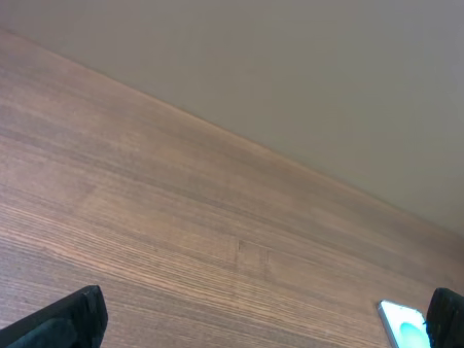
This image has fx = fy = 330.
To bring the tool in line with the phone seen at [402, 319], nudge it right.
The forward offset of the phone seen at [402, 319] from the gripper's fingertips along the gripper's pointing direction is 8.6 in.
